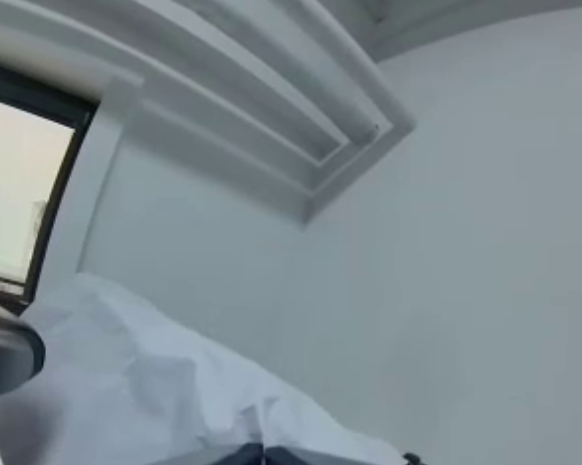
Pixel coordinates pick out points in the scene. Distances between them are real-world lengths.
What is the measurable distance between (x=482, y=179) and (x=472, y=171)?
0.179 ft

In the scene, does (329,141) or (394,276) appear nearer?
(394,276)

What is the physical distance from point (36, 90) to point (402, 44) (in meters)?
1.835

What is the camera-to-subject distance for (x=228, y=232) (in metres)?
1.311

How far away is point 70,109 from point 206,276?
92.0 cm

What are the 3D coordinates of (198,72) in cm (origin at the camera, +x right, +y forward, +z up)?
(-38.4, 125.4, 71.8)

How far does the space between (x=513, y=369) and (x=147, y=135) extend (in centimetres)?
148.6

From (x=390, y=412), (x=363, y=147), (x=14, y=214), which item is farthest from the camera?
(x=363, y=147)

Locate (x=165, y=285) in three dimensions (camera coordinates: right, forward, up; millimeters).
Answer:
(-491, 1093, -197)

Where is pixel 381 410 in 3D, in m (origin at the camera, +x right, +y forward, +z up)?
(0.336, 0.922, -0.614)

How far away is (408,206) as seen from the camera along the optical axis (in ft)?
3.980

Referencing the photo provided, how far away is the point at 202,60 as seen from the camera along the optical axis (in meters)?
1.223

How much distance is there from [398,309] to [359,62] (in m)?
0.919

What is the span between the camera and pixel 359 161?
152.1 centimetres

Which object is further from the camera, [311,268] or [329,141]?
[329,141]

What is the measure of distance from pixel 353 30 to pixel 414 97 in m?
0.772

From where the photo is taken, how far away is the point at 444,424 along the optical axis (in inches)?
30.12

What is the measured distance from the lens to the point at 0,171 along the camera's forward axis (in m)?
0.972

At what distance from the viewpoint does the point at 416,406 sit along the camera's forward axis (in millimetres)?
850

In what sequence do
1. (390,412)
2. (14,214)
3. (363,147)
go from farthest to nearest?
(363,147) → (14,214) → (390,412)

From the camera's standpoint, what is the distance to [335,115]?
4.699ft

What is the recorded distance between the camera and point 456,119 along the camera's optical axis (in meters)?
1.203

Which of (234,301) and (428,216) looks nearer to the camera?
(428,216)
